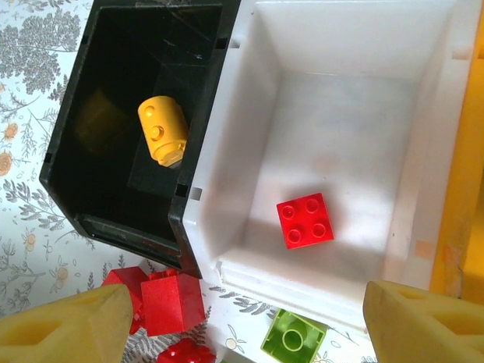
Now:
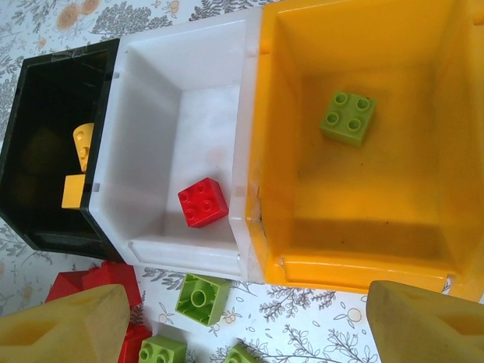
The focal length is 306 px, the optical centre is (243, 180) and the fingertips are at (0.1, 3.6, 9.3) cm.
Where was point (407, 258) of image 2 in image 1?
out of view
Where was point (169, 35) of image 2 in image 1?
[319, 1]
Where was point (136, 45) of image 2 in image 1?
[266, 6]
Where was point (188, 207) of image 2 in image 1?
[292, 227]
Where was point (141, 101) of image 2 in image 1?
[253, 83]
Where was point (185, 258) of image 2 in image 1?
[288, 294]
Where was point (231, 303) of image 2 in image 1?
[324, 347]
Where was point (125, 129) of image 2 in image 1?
[234, 118]
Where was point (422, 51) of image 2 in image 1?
out of view
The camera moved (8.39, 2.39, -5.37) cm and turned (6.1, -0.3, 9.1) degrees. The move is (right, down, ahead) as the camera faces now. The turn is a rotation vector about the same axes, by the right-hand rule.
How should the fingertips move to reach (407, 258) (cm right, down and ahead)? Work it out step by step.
Match in image 1: out of view, so can't triangulate
Depth ≈ 18.8 cm
Right of the camera = (x − centre x) × depth ÷ focal length = (407 − 243) × 18.8 ÷ 306 = 10.1 cm
Down from the camera = (y − centre y) × depth ÷ focal length = (258 − 180) × 18.8 ÷ 306 = 4.8 cm
From the fingertips = (right, down, depth) − fingertips = (10.1, 4.8, 18.8) − (0.1, 3.6, 9.3) = (10.0, 1.2, 9.5) cm
Would the fingertips close on that exact spot? no
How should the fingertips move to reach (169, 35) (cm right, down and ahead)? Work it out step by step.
Match in image 1: (319, 1)
Lens distortion: small
With the camera's turn undone = (319, 1) rotated by (-6.1, 0.3, -9.1) degrees = (291, 33)
Parallax in x = 291 − 169 = 122 px
Pixels from centre = 291 − 243 = 48 px
Depth = (focal length × move right − pixels from centre × move ahead) ÷ parallax = (306 × 8.39 − 48 × (-5.37)) ÷ 122 = (2567.34 − (-257.76)) ÷ 122 = 2825.1 ÷ 122 = 23.2 cm
Right of the camera = (x − centre x) × depth ÷ focal length = (169 − 243) × 23.2 ÷ 306 = -5.6 cm
Down from the camera = (y − centre y) × depth ÷ focal length = (35 − 180) × 23.2 ÷ 306 = -11.0 cm
From the fingertips = (right, down, depth) − fingertips = (-5.6, -11.0, 23.2) − (0.1, 3.6, 9.3) = (-5.7, -14.6, 13.9) cm
Would the fingertips close on that exact spot? no
